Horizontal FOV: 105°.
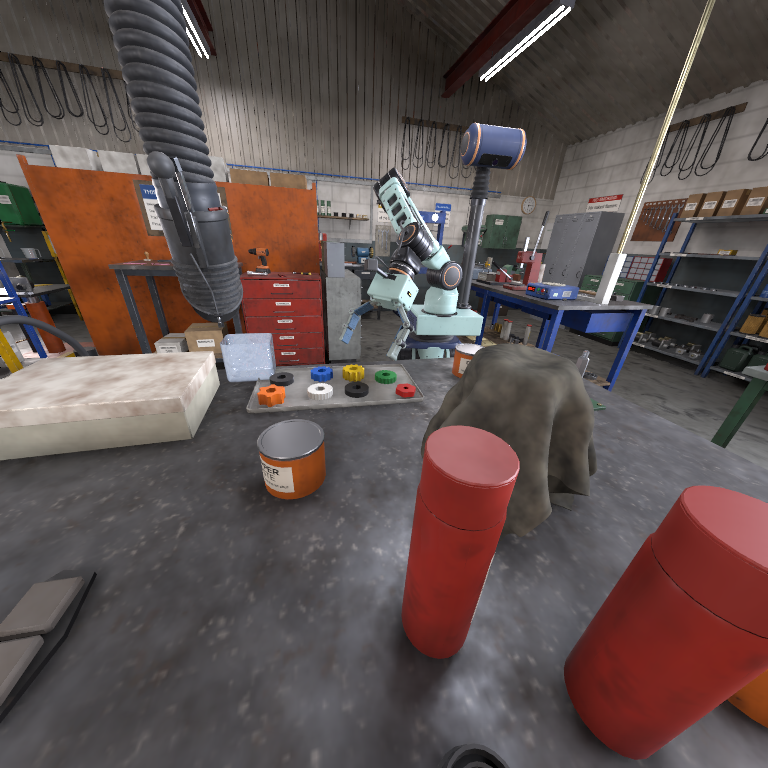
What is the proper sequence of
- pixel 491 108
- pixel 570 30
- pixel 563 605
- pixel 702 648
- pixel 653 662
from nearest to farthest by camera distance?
pixel 702 648, pixel 653 662, pixel 563 605, pixel 570 30, pixel 491 108

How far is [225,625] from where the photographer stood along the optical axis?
0.908ft

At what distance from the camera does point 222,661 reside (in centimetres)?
25.3

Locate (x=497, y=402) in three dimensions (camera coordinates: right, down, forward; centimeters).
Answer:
(13.1, 2.1, 33.5)

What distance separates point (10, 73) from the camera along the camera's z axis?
342.2cm

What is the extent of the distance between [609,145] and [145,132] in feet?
21.357

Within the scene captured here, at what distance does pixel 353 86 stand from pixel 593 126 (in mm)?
3800

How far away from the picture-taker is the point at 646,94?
3.752 m

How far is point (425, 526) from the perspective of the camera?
205mm

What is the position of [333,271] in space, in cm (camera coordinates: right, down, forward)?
(-48.0, -106.8, 276.2)

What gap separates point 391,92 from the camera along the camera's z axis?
4.338 meters

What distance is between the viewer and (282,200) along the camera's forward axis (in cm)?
274.9

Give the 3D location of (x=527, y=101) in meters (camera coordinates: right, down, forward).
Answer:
(2.316, -4.559, 4.692)

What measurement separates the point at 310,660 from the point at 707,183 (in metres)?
5.815

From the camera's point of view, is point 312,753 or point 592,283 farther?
point 592,283

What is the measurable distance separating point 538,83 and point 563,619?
643.6 centimetres

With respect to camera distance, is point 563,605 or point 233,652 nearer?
point 233,652

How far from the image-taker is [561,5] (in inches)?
97.21

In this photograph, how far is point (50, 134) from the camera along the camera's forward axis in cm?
370.5

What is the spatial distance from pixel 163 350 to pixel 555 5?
4545 millimetres

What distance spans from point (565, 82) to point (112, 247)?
5961 millimetres

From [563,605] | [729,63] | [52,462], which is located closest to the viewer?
[563,605]
